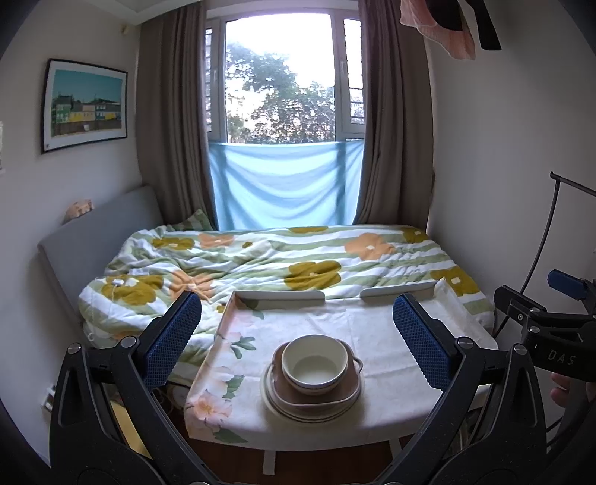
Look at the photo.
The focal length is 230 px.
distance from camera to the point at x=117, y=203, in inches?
41.3 in
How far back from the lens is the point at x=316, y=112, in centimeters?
156.3 cm
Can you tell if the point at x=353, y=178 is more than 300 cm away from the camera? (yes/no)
no
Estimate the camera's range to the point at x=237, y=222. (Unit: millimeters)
1783 mm
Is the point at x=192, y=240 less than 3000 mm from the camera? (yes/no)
yes
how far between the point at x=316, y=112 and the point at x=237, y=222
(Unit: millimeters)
1051 mm
